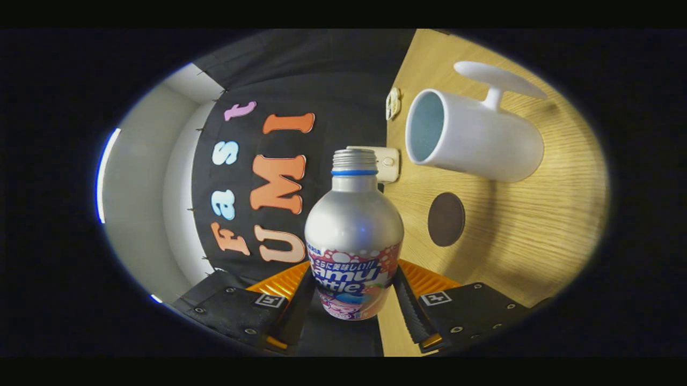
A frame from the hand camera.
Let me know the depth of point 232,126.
Roughly 0.739 meters from the viewpoint.

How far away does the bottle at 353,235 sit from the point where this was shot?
The camera is 0.093 meters from the bottle at 353,235.

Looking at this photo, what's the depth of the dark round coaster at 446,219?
About 0.224 meters.

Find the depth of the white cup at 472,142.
It's 0.085 meters away.

